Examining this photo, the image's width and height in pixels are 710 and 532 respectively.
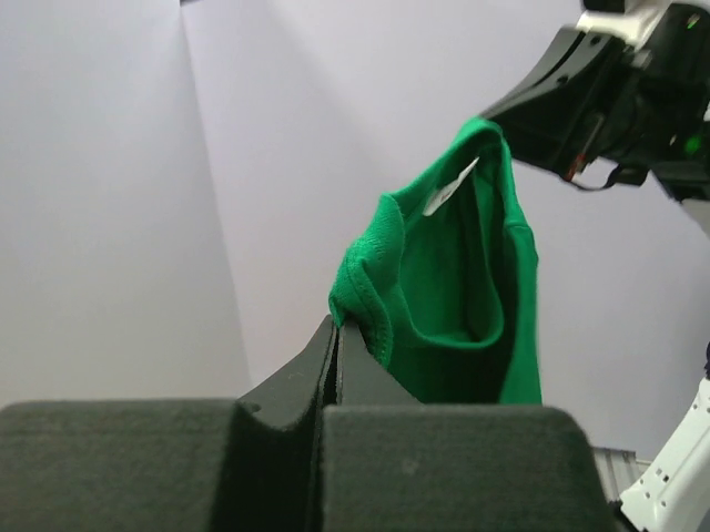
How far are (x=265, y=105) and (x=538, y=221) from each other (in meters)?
0.546

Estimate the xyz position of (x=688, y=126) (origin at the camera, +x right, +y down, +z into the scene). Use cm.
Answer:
(24.9, -11.0, 32.4)

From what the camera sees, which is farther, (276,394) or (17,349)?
(17,349)

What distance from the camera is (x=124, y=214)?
2.459ft

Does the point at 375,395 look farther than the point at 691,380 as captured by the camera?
No

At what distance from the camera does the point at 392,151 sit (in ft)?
2.586

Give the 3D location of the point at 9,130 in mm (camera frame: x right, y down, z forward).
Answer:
(-480, -195, 590)

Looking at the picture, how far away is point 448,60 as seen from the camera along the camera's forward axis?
0.720 metres

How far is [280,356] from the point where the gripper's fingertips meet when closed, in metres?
0.881

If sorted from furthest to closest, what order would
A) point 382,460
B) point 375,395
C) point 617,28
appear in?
point 617,28 → point 375,395 → point 382,460

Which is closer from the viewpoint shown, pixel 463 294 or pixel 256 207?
pixel 463 294

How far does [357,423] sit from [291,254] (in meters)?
0.886

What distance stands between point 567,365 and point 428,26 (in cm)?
64.9

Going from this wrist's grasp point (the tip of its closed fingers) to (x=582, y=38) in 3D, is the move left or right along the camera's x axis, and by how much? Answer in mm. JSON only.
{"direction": "right", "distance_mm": 172}

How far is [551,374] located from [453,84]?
55.7cm

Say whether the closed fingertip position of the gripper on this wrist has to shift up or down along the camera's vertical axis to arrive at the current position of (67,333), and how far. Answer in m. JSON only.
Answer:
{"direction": "down", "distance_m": 0.079}

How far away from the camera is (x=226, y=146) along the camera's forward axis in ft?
2.880

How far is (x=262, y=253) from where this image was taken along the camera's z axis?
925 millimetres

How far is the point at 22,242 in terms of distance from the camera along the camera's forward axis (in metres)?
0.613

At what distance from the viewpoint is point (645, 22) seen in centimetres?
30.1

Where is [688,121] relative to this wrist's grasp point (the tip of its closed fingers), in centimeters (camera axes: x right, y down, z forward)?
(25.3, -12.9, 17.2)

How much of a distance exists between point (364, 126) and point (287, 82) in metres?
0.168

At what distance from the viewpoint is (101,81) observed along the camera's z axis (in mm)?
705

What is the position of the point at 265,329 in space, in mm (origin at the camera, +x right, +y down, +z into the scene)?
(-210, 131, 984)

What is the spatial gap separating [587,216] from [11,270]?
2.886 ft

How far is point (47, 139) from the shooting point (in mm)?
634

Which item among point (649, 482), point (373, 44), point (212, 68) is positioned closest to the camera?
point (649, 482)
